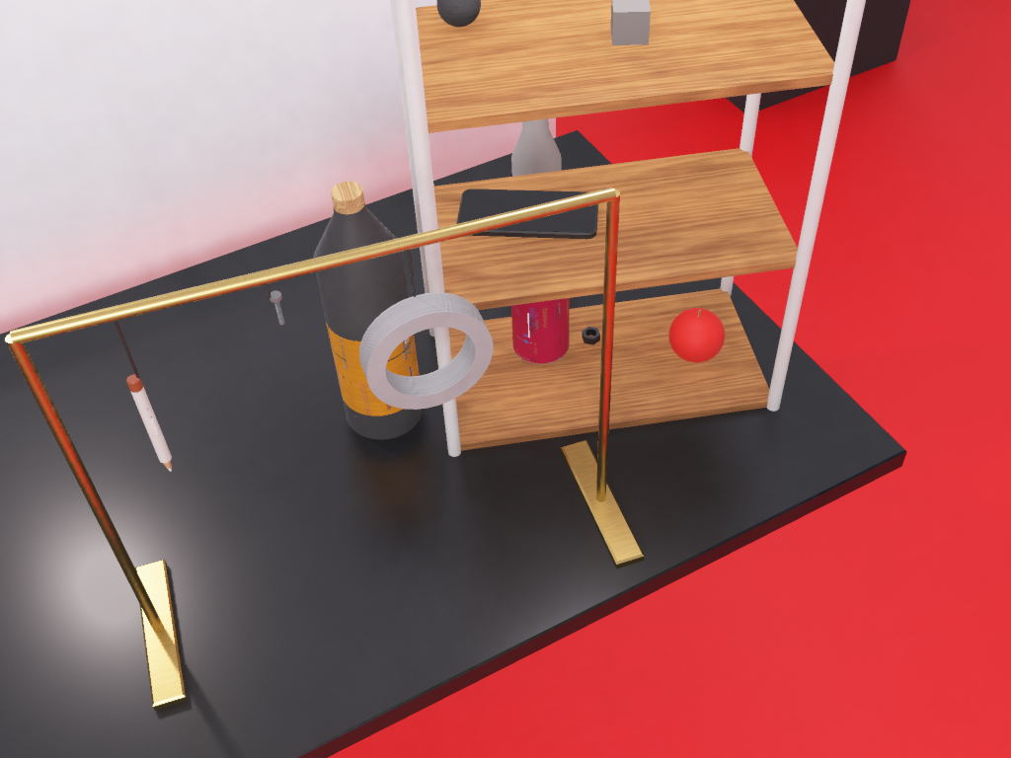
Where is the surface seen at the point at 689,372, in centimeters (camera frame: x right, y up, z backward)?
(21.1, 0.7, -130.0)

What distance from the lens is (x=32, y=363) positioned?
2.699 feet

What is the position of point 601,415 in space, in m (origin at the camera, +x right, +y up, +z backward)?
(0.091, -0.034, -1.078)

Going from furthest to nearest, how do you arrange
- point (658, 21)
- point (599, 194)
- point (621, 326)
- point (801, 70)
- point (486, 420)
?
point (621, 326), point (486, 420), point (658, 21), point (801, 70), point (599, 194)

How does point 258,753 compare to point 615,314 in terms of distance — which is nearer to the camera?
point 258,753

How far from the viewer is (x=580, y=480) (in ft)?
3.929

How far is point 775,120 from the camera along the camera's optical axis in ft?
9.153

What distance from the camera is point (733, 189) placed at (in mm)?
1191

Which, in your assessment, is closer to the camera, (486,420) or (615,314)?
(486,420)

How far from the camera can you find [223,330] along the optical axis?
138.9cm

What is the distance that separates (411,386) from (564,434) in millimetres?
339

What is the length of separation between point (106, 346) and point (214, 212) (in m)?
0.262

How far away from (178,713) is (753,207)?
2.457 ft

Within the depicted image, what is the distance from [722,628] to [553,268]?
3.082 feet

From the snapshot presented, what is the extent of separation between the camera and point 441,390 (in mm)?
952

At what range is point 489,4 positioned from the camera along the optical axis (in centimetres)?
106.1

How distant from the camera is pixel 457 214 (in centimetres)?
118.0
